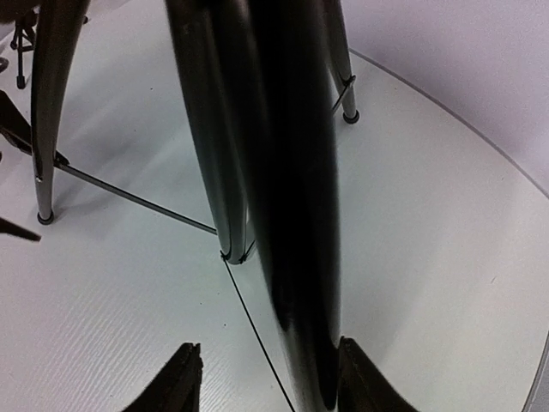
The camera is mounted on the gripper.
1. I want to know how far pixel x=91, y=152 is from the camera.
29.1 cm
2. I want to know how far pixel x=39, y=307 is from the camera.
21.9 cm
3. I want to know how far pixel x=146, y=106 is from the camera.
32.1 cm
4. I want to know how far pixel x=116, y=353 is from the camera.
21.5 cm
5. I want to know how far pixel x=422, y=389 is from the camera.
21.9 cm
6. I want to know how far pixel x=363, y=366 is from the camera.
7.2 cm
